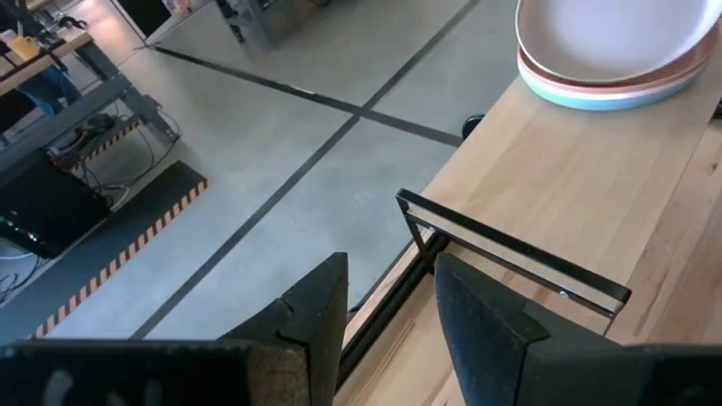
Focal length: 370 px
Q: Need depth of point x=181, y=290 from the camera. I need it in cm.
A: 184.2 cm
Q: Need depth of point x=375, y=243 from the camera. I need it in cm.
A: 165.6 cm
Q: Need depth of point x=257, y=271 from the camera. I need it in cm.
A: 176.4 cm
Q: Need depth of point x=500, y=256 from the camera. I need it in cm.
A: 32.6 cm
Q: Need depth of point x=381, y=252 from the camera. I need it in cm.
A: 161.2 cm
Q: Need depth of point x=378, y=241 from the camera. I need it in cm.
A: 165.4 cm
